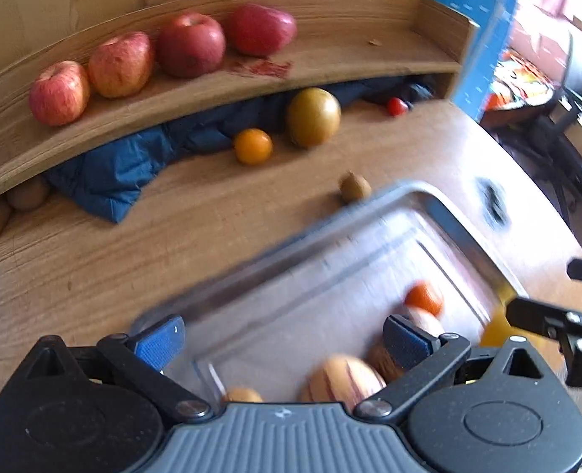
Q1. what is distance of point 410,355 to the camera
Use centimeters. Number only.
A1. 10.4

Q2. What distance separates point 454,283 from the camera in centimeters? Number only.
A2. 23.8

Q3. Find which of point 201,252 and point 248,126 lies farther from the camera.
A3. point 248,126

